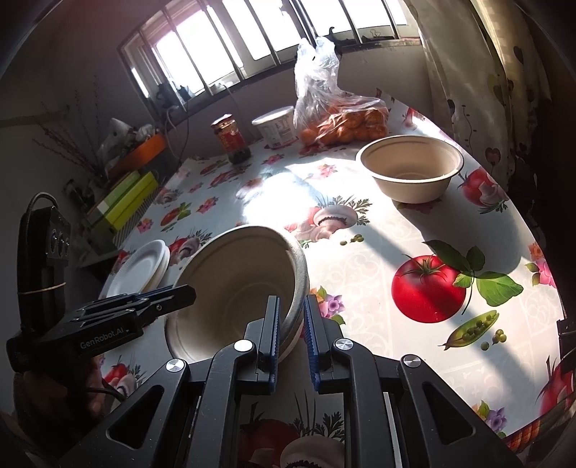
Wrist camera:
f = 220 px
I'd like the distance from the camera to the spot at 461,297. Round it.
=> 0.14 m
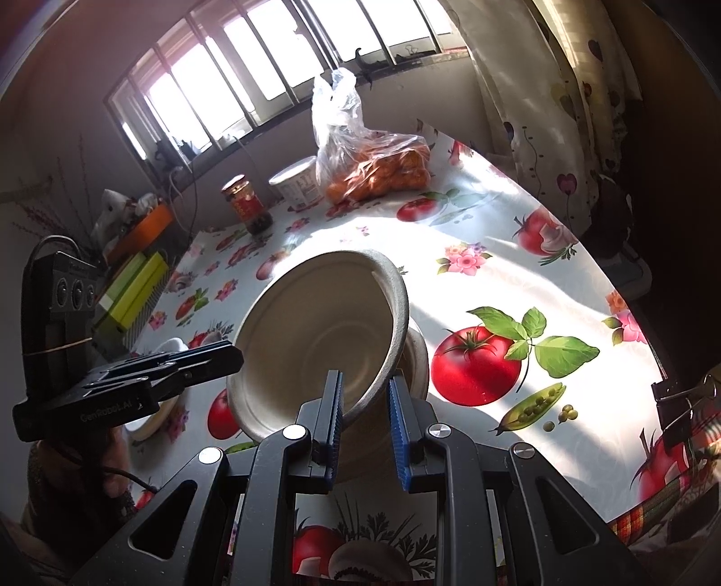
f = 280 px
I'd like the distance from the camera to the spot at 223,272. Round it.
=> 0.53 m
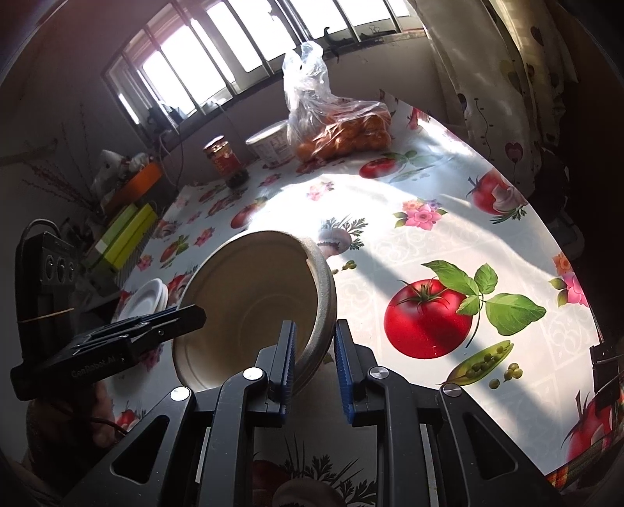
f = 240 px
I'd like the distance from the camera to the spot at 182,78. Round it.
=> 0.55 m
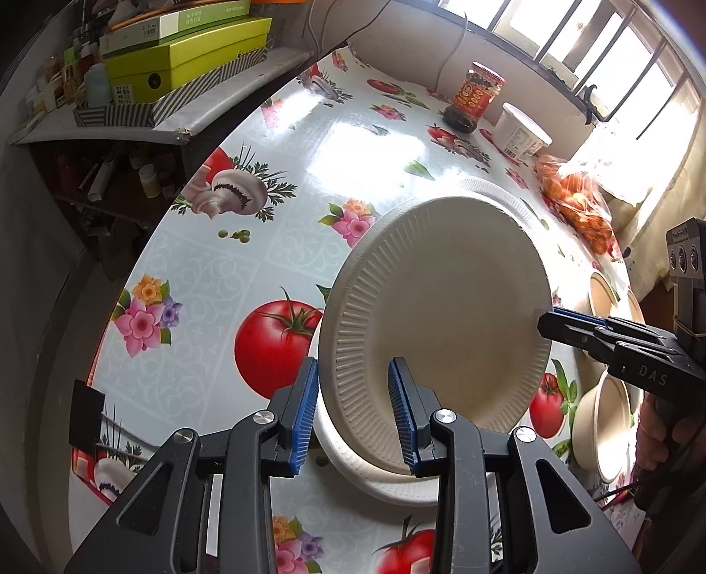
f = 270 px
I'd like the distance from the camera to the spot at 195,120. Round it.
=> 0.24 m
